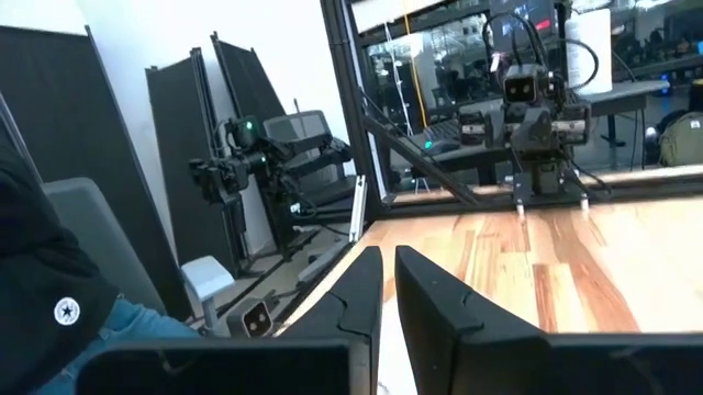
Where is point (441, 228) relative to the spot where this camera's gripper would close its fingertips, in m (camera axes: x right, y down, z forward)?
(0.155, 0.041, 0.581)

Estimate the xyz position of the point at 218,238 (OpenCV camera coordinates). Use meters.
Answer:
(-0.915, 0.269, 2.363)

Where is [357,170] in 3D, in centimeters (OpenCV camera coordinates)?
(0.5, -6.1, 78.8)

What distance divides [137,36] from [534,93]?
2.686m

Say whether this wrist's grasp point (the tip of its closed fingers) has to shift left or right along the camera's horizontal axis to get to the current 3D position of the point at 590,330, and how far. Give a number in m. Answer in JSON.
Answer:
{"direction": "right", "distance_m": 0.226}

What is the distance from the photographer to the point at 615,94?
3.433 feet

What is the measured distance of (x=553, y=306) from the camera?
40.1cm

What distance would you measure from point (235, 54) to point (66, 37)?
105.6 centimetres

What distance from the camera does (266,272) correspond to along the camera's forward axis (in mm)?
2436

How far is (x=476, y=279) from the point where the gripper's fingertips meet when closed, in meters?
0.422

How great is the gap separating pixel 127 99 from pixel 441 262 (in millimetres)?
2623

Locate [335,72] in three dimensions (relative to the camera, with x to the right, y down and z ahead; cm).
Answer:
(-4.1, -25.7, 72.8)

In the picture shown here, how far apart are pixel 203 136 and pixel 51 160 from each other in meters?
0.967

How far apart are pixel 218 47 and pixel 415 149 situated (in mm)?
1995

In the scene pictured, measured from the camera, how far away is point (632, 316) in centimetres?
36.1

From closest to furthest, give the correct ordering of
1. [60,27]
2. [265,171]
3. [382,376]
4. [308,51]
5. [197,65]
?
1. [382,376]
2. [265,171]
3. [60,27]
4. [197,65]
5. [308,51]

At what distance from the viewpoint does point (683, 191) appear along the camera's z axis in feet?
1.953

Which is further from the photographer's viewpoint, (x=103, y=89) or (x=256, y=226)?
(x=256, y=226)

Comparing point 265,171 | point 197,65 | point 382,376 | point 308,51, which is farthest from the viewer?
point 308,51

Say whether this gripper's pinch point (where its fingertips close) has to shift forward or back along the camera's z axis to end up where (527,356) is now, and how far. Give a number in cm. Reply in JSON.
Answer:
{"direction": "back", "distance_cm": 7.1}

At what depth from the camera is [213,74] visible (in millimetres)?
2353

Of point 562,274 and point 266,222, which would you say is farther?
point 266,222

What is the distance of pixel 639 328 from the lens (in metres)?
0.343

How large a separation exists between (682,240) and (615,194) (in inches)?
7.04

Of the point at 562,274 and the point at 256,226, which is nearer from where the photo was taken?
the point at 562,274

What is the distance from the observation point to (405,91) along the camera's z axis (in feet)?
9.760

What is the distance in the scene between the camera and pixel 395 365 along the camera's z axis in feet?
1.189
